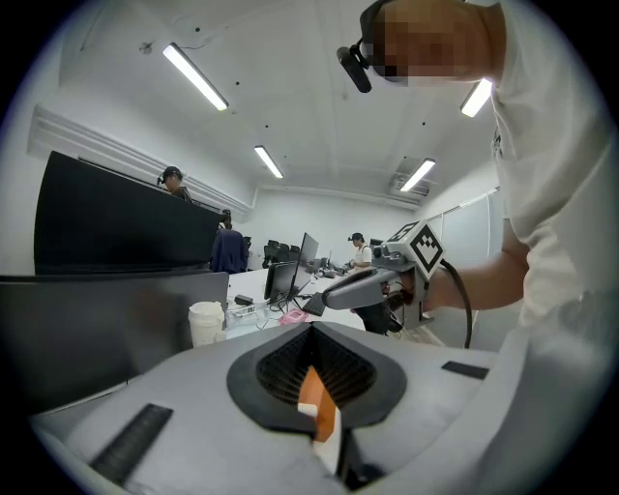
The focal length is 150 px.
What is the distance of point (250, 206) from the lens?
429.0 cm

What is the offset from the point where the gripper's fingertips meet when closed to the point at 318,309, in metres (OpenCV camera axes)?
(0.048, 0.362, 0.805)

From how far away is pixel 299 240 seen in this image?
424.3 cm

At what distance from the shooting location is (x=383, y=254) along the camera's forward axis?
227 mm

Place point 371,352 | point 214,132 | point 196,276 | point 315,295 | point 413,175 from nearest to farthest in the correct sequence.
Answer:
point 371,352, point 196,276, point 315,295, point 413,175, point 214,132

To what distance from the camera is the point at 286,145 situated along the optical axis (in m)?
3.092

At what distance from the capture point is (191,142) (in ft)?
7.249

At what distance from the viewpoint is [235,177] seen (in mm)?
3687

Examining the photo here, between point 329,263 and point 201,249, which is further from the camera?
point 329,263

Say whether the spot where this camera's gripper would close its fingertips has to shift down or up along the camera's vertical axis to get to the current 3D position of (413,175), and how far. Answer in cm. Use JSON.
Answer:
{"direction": "up", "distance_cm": 138.5}

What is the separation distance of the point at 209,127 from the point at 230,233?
302.3 cm

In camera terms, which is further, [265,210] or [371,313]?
[265,210]

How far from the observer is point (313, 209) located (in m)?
4.220

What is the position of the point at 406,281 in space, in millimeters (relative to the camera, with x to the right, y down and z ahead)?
(133, 48, 177)

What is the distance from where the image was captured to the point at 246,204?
13.553 feet

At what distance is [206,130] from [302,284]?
3.976 meters

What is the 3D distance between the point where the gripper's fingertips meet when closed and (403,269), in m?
0.133

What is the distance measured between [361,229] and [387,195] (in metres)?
1.182

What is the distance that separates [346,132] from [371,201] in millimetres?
1960

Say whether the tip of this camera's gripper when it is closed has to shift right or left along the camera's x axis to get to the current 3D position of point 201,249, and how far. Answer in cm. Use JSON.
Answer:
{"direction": "left", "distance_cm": 46.5}

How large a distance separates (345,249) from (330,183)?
6.776 feet

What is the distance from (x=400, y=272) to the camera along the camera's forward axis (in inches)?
6.98

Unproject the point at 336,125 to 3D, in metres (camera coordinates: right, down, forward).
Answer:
(0.474, -2.228, 2.184)

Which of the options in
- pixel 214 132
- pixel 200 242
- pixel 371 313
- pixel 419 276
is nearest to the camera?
pixel 419 276

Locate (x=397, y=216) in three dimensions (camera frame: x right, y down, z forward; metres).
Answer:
(2.505, -0.895, 3.798)

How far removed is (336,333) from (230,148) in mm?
4611

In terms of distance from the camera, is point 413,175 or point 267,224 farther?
point 267,224
